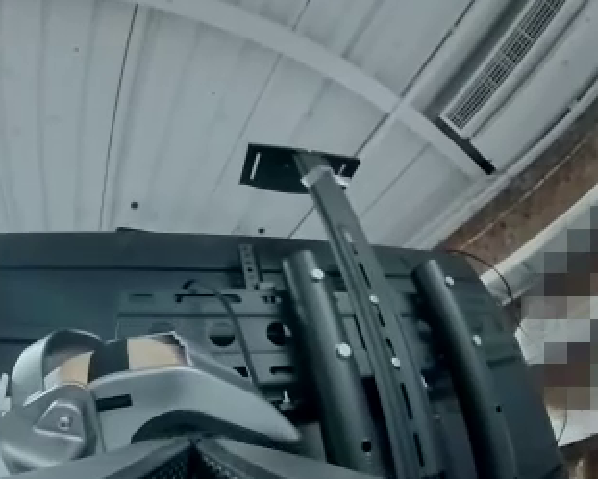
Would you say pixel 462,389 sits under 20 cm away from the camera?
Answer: nope
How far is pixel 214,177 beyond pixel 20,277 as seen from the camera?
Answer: around 154 cm
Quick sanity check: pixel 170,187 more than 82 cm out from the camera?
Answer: yep
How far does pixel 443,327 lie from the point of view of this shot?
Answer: around 39 cm
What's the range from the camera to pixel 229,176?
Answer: around 188 cm
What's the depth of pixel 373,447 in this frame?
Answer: around 22 cm
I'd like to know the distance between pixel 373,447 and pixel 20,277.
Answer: around 52 cm
